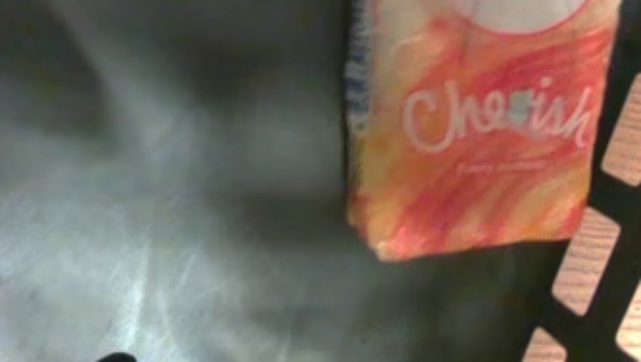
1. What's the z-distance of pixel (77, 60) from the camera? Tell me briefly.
Depth: 12.5 centimetres.
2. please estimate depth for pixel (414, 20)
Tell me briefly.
About 11.5 centimetres from the camera.
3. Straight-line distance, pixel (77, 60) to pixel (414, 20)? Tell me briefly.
approx 6.4 centimetres
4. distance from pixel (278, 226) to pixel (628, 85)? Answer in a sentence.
It's about 9.2 centimetres.
